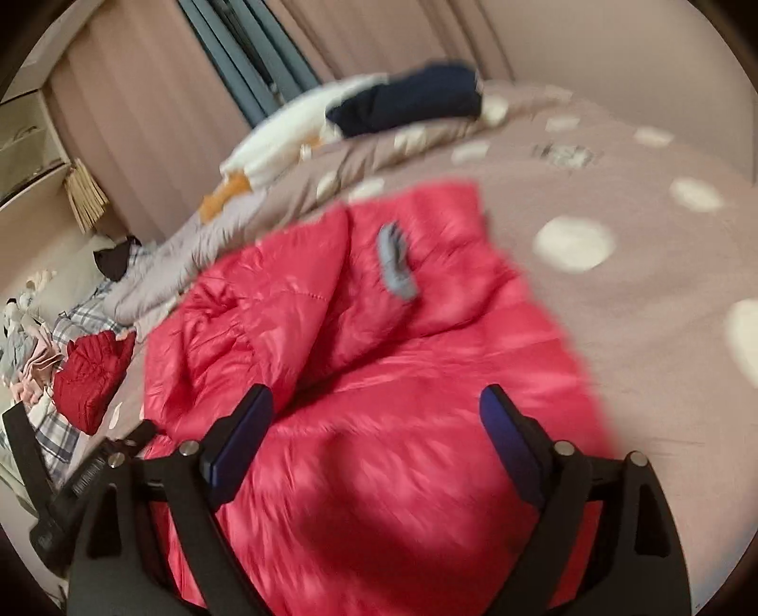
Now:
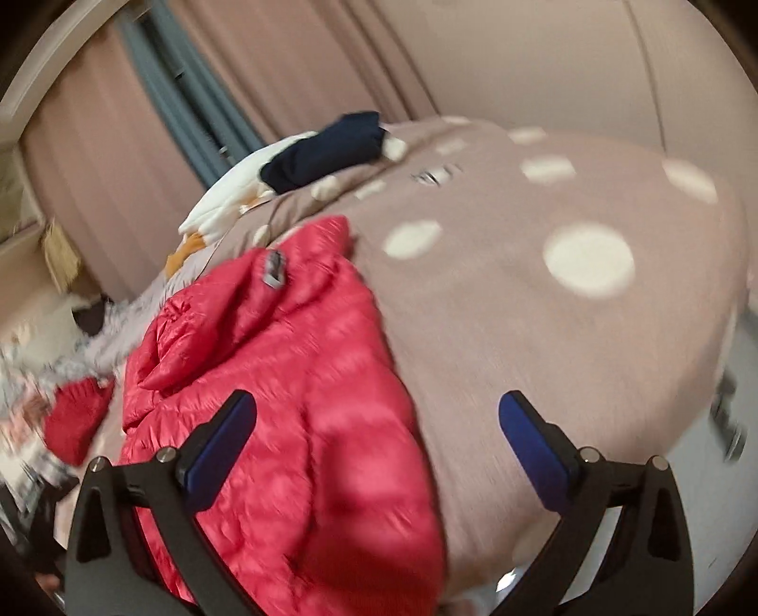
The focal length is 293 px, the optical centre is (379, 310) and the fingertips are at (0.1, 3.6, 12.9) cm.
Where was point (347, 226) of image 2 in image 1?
[476, 201]
